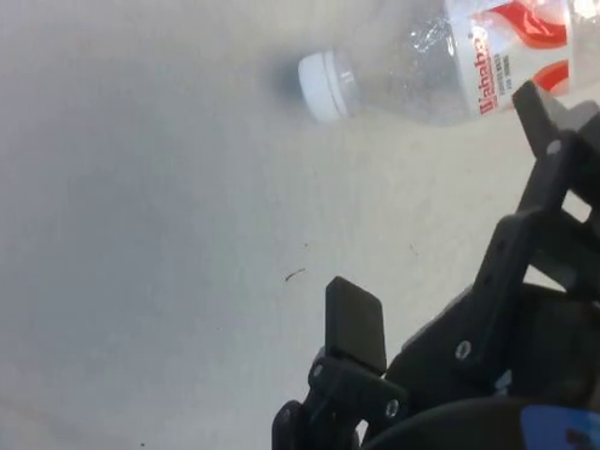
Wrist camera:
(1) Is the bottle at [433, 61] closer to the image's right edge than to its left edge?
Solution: yes
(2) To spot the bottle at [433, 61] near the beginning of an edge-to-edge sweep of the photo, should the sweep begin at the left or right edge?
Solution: right
